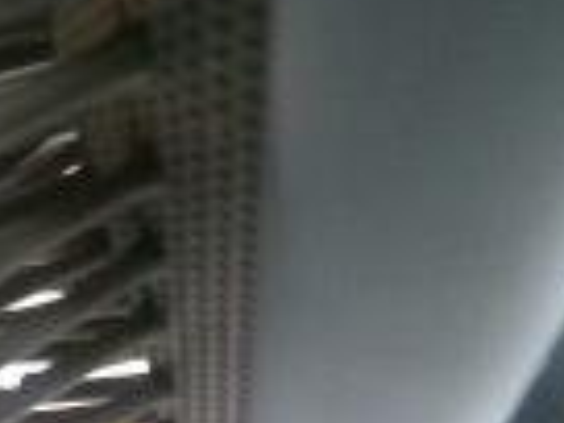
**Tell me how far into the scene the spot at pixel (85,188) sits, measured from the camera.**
Somewhere near 6.2 cm.

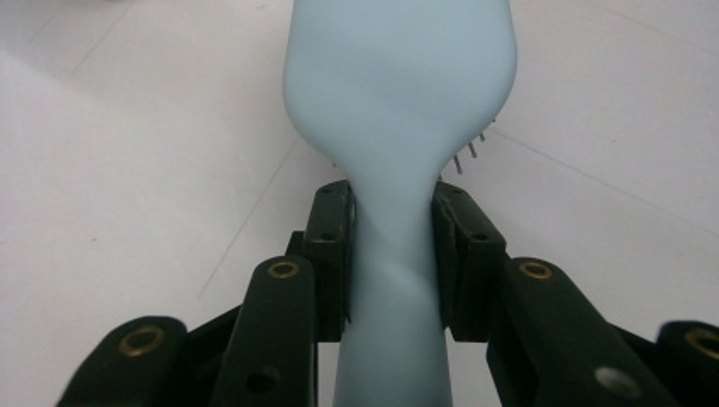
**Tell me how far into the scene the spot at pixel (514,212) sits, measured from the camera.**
Somewhere near 17.3 cm.

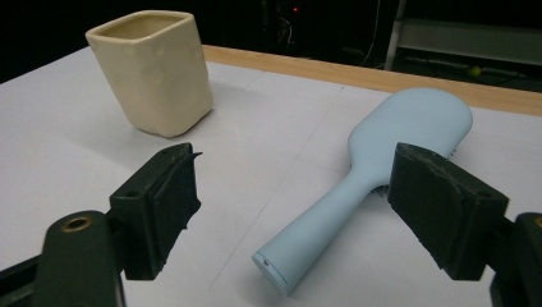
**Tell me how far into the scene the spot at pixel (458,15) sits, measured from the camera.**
Somewhere near 132.1 cm.

